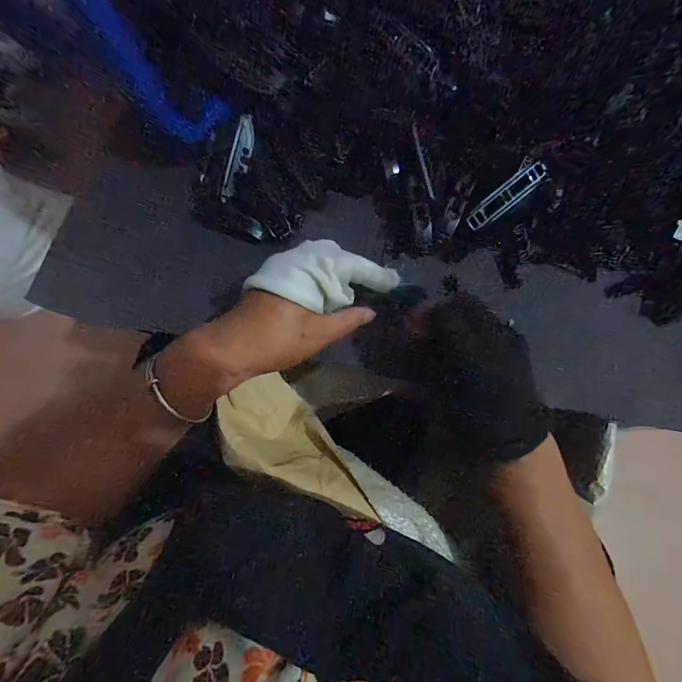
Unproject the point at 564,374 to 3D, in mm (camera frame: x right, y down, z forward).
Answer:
(206, 31, 317)

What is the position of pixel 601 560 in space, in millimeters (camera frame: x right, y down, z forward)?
(191, 161, 252)

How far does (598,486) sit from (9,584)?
40.5 centimetres

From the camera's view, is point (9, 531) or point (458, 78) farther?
point (458, 78)

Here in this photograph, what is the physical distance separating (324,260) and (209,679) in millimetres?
228

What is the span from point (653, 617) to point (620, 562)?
0.143ft

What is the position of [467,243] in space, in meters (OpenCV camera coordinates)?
(0.113, -0.087, 0.309)

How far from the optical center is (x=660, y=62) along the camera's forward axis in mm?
306

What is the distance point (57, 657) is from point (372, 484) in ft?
0.777

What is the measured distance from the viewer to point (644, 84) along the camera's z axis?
0.304 meters

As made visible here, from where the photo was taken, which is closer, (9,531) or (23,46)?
(9,531)

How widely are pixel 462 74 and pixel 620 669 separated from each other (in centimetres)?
48.0

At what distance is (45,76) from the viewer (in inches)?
47.69

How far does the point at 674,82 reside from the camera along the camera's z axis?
30.2 cm

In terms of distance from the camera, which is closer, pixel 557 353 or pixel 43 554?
pixel 43 554

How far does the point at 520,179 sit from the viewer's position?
0.294 m

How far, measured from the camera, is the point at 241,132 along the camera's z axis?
32.8 cm

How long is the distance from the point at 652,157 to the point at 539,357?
19.3 centimetres

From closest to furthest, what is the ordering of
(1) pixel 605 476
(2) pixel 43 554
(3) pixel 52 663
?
(3) pixel 52 663, (2) pixel 43 554, (1) pixel 605 476

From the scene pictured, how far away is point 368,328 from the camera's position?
0.367m

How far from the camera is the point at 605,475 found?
0.976 feet

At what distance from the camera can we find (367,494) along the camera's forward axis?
31.7 cm

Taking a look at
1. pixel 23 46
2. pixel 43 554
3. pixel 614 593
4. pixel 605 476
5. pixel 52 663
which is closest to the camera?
pixel 52 663
